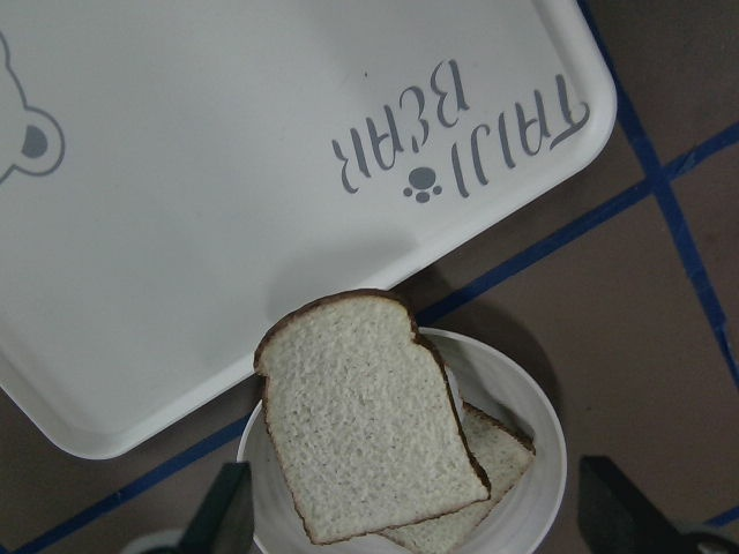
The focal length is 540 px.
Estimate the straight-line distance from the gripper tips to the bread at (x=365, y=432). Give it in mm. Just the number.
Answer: 134
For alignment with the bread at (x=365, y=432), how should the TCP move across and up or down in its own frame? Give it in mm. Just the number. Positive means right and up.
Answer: (-16, -41)
